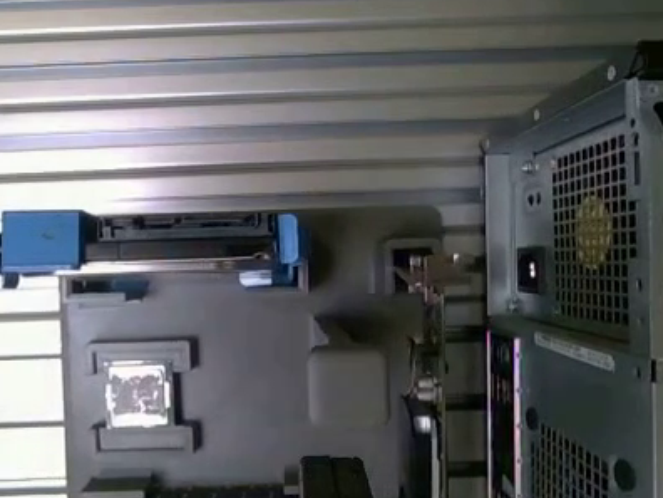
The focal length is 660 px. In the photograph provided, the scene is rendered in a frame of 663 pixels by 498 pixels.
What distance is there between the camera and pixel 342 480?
0.467 feet

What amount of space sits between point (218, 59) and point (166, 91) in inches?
1.37

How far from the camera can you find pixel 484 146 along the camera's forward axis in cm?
37.7

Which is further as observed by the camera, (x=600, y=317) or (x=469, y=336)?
(x=469, y=336)

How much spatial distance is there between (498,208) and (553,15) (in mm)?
118

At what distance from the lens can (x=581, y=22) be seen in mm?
395

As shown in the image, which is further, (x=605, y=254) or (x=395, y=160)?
(x=395, y=160)

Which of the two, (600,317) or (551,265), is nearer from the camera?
(600,317)

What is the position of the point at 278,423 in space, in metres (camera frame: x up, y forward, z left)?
(-0.098, 0.369, 0.030)

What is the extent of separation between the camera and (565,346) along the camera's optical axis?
0.277 metres

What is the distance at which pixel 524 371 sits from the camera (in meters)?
0.321

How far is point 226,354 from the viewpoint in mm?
367

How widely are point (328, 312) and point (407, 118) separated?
0.394ft

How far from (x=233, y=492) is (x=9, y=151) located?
9.10 inches

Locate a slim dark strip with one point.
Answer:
(188, 495)

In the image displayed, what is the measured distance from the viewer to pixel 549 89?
39.2 centimetres

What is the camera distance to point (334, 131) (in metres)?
0.383

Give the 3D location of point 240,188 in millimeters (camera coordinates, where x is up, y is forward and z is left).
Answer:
(34, 378, 52)
